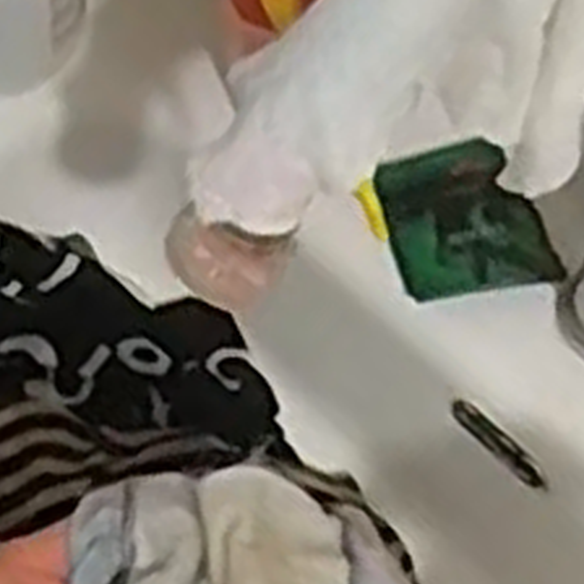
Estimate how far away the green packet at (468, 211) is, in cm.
67.8
